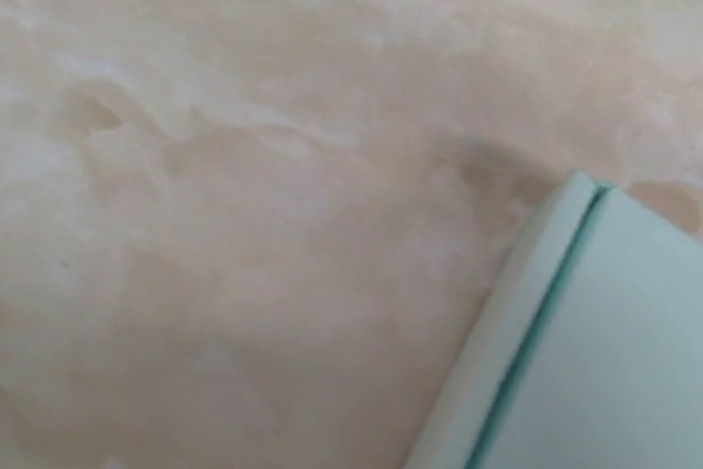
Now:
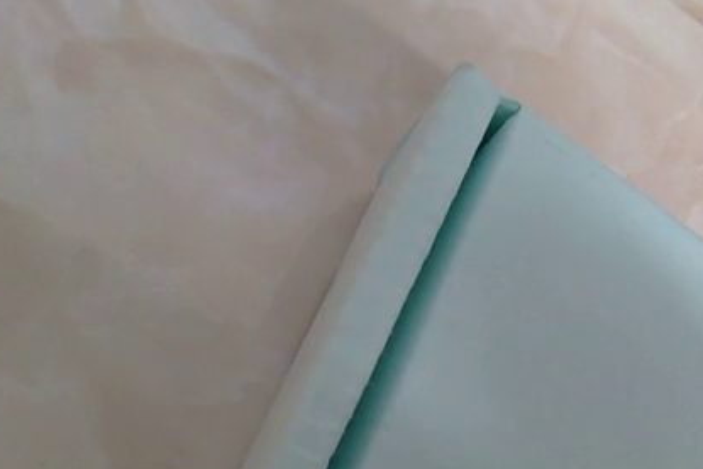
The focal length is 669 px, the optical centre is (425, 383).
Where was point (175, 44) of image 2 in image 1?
[225, 127]
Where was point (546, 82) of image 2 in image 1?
[478, 71]
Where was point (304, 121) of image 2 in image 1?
[318, 150]
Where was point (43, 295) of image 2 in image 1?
[190, 303]
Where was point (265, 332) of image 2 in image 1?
[329, 294]
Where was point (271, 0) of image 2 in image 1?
[276, 78]
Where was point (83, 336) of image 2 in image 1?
[220, 322]
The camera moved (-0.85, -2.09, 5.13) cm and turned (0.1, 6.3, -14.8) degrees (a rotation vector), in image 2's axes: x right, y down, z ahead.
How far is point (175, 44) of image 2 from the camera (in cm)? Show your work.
Match in image 1: (225, 127)
Lens distortion: small
Corrected for the turn = (225, 127) rotated by (-0.1, -6.3, 14.8) degrees = (219, 66)
Parallax in x = 219 - 175 = 44 px
Pixels from centre = 219 - 425 = -206 px
Depth = (focal length * move right - pixels from centre * move ahead) / parallax = (669 * (-0.85) - (-206) * 5.13) / 44 = (-568.65 - (-1056.78)) / 44 = 488.13 / 44 = 11.1 cm
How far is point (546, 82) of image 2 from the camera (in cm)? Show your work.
Match in image 1: (478, 71)
Lens distortion: small
Corrected for the turn = (478, 71) rotated by (-0.1, -6.3, 14.8) degrees = (482, 89)
Parallax in x = 482 - 546 = -64 px
Pixels from centre = 482 - 425 = 57 px
Depth = (focal length * move right - pixels from centre * move ahead) / parallax = (669 * (-0.85) - 57 * 5.13) / (-64) = (-568.65 - 292.41) / (-64) = -861.06 / (-64) = 13.5 cm
